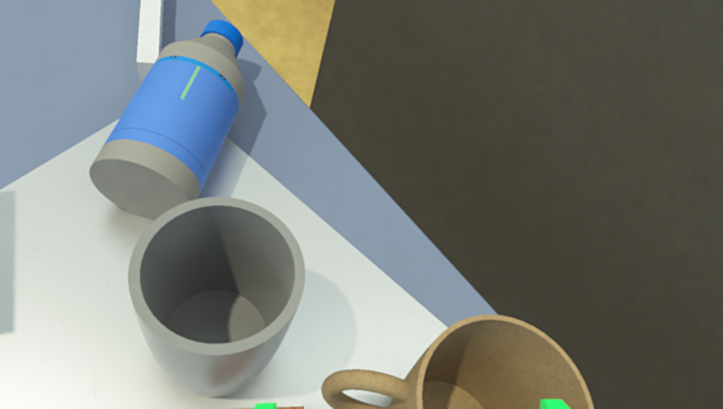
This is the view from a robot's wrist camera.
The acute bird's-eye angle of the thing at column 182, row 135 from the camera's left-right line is 77 deg.
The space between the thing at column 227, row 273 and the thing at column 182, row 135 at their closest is 3.7 centimeters.
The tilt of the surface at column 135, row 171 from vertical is 0 deg.
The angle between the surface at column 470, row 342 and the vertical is 4 deg.
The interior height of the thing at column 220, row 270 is 9.6 centimeters.
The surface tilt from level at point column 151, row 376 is 0 deg.
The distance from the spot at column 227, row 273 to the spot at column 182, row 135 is 8.7 centimeters.
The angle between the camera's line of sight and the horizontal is 56 deg.
